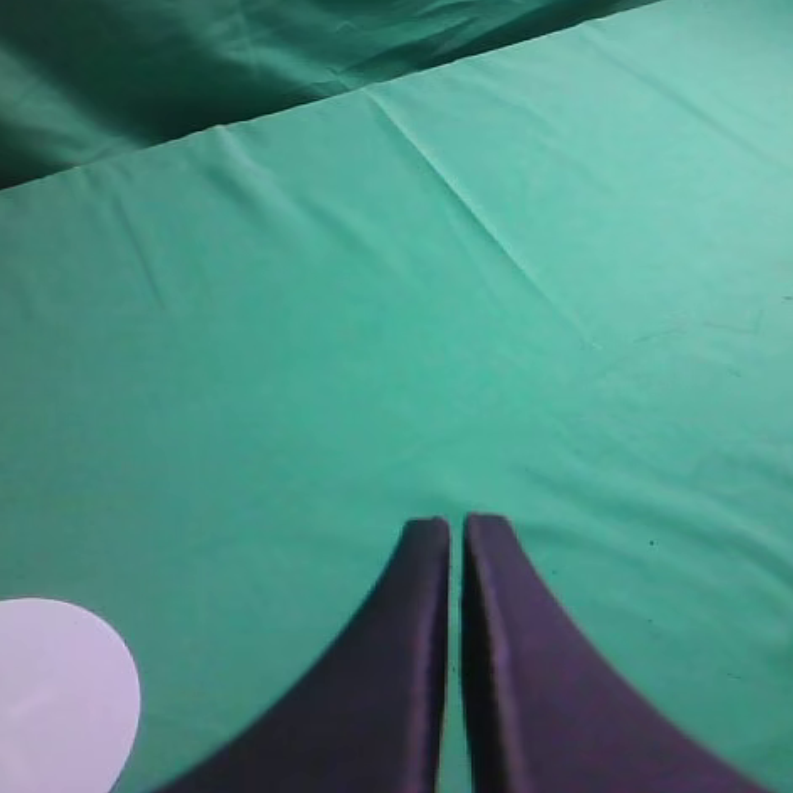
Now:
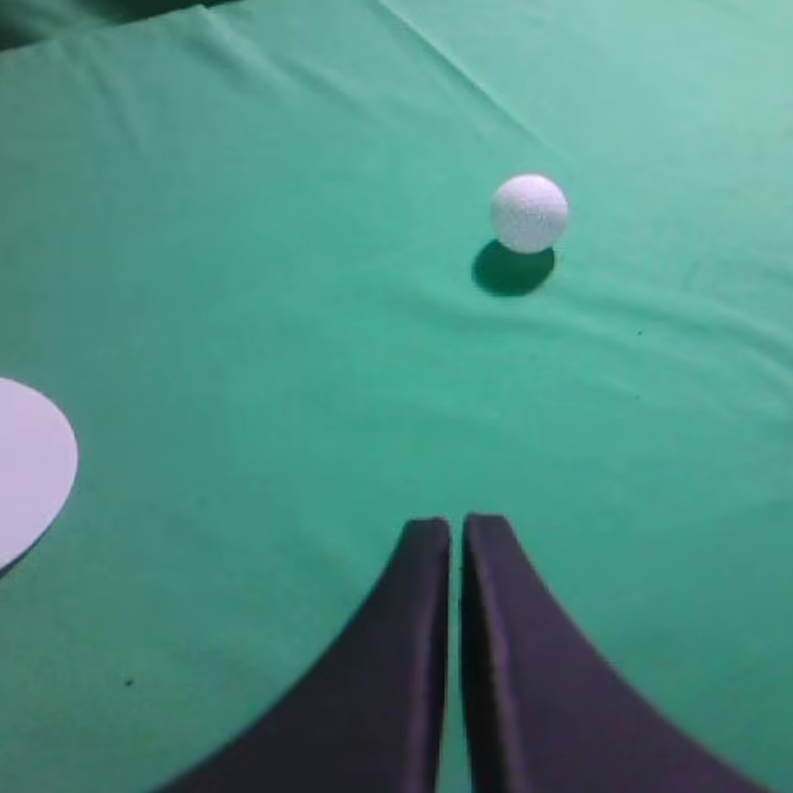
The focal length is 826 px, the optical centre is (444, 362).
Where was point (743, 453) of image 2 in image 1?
[746, 687]
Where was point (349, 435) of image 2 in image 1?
hidden
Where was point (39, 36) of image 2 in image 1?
[64, 163]
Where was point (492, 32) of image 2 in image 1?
[502, 162]
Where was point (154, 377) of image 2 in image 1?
[199, 593]
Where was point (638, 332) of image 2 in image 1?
[649, 541]
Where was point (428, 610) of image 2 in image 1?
on the gripper
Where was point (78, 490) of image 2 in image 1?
[138, 727]
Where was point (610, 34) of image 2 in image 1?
[617, 167]
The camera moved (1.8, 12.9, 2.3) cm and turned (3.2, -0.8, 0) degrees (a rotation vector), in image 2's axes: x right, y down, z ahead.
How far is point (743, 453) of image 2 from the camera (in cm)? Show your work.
Same point in image 1: (746, 687)
Lens distortion: small
With the camera's turn undone = (746, 687) rotated by (-3.2, 0.8, 0) degrees = (767, 743)
Parallax in y = 743 - 453 = 290 px
Pixels from centre = 743 - 362 = 381 px
Depth = (focal length * move down - pixels from centre * move ahead) / parallax = (826 * 12.9 - 381 * 2.3) / 290 = (10655.4 - 876.3) / 290 = 9779.1 / 290 = 33.7 cm
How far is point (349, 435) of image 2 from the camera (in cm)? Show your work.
Same point in image 1: hidden, so can't triangulate
Depth ≈ 35.3 cm
